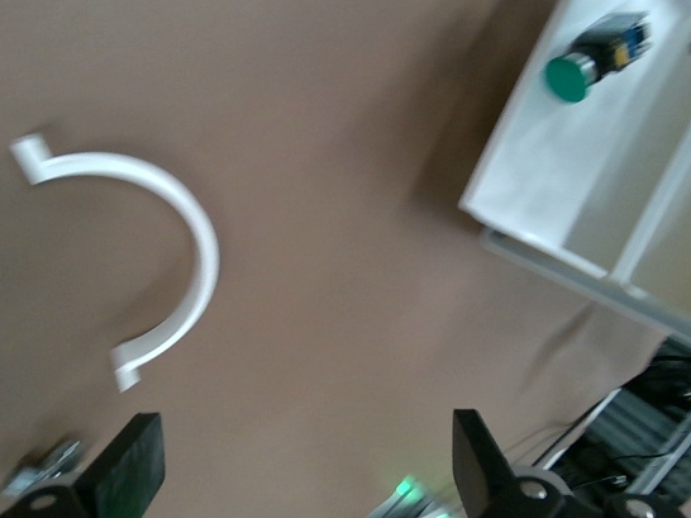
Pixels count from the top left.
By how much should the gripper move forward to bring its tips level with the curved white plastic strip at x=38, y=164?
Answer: about 14.9 cm
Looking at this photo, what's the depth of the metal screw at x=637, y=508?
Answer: about 9.5 cm
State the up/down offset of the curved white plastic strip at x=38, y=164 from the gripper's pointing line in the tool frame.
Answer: 9.5 cm up
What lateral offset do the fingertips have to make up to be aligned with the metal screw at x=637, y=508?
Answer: 6.8 cm to the right
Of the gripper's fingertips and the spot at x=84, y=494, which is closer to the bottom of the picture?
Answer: the spot at x=84, y=494
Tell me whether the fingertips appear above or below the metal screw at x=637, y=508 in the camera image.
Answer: above
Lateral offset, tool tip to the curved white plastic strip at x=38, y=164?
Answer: 18.0 cm to the left
